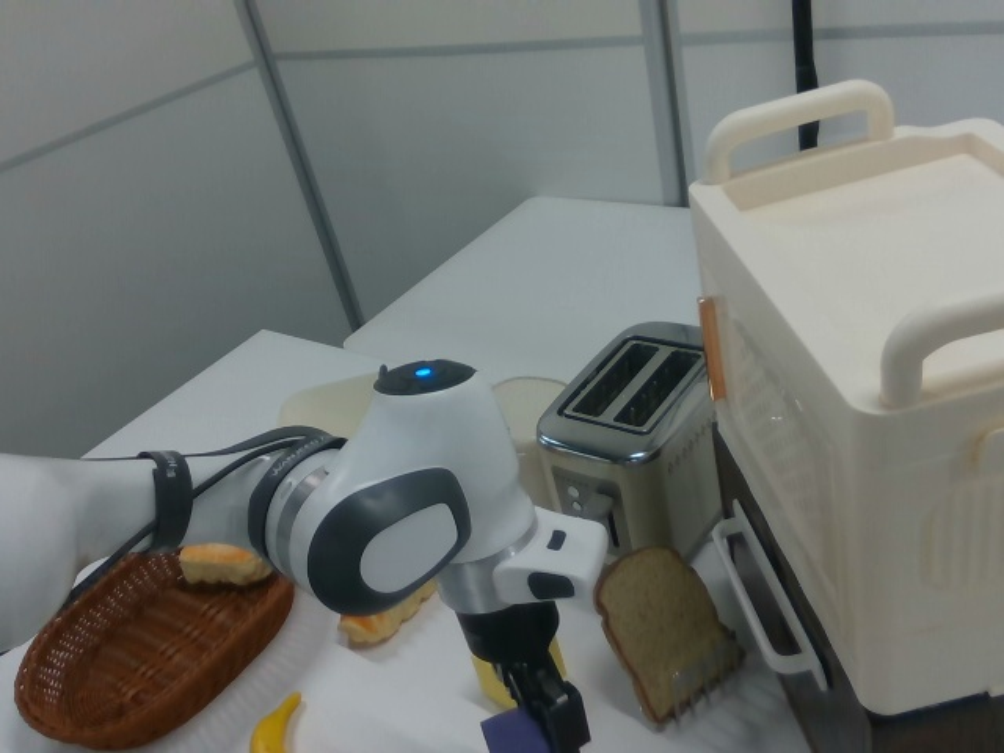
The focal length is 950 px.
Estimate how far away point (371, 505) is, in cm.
58.5
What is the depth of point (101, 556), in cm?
59.1
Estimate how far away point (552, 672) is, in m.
0.71
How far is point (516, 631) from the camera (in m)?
0.69
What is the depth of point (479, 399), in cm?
62.9
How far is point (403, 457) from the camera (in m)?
0.60
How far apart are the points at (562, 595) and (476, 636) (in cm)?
8.3
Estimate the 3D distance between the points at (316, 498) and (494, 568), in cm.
14.1
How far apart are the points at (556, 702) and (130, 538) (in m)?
0.32
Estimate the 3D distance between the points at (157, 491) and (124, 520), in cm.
2.7
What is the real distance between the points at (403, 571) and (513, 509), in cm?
10.1
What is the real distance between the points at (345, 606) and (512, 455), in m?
0.15
